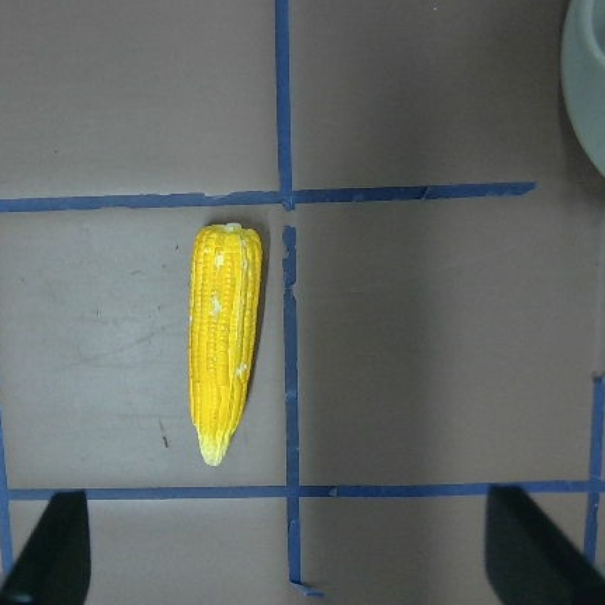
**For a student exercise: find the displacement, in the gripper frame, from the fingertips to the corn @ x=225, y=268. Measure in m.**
Left: 0.019 meters; up: 0.026 meters; forward: 0.292 meters

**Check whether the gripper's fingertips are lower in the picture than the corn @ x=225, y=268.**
Yes

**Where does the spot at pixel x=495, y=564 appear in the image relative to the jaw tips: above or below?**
Below

